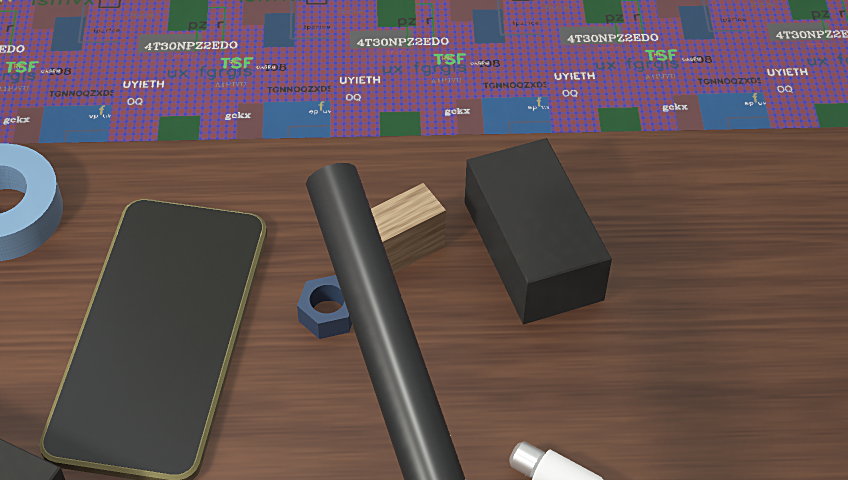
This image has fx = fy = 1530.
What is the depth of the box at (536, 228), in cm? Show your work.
Physical span ≈ 8.7 cm
Edges: (500, 151), (575, 308)
Apparent span = sqrt((575 - 500)^2 + (308 - 151)^2) = 174 px
Distance = focal length * physical span / apparent span = 1530 * 8.7 / 174 = 76.5 cm
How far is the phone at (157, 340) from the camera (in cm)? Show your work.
Physical span ≈ 7.5 cm
Edges: (83, 320), (230, 361)
Apparent span = sqrt((230 - 83)^2 + (361 - 320)^2) = 153 px
Distance = focal length * physical span / apparent span = 1530 * 7.5 / 153 = 75.0 cm
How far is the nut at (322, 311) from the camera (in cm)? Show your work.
Physical span ≈ 2.9 cm
Edges: (314, 279), (328, 336)
Apparent span = sqrt((328 - 314)^2 + (336 - 279)^2) = 59 px
Distance = focal length * physical span / apparent span = 1530 * 2.9 / 59 = 75.2 cm
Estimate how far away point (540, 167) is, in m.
0.76
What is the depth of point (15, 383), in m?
0.72
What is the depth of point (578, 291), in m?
0.74
